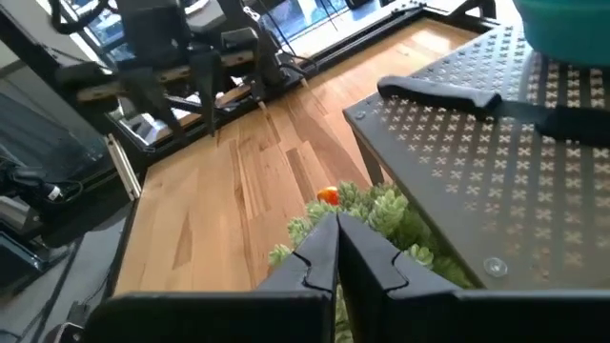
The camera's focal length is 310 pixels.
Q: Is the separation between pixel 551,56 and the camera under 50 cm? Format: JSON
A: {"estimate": true}
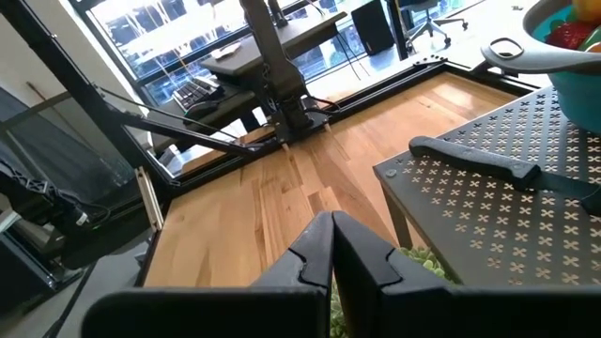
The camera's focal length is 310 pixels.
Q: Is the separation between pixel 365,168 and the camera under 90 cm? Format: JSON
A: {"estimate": true}
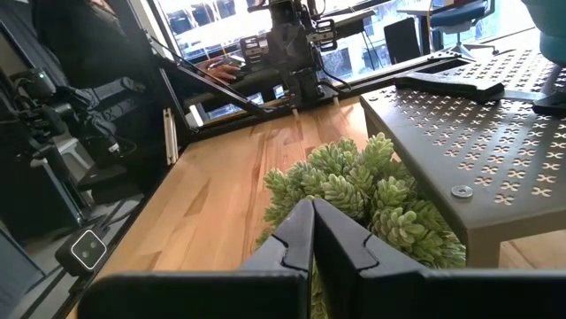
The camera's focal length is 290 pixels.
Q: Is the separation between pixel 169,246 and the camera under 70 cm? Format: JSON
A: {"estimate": true}
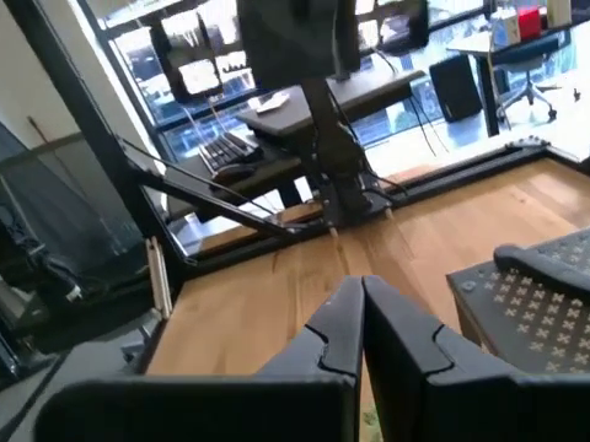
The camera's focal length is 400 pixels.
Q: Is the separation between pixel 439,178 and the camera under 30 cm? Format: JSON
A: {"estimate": false}
